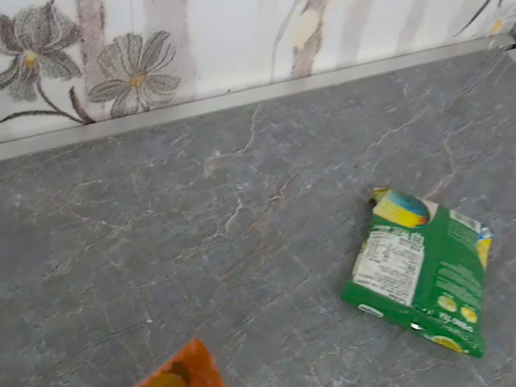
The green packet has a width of 123 mm.
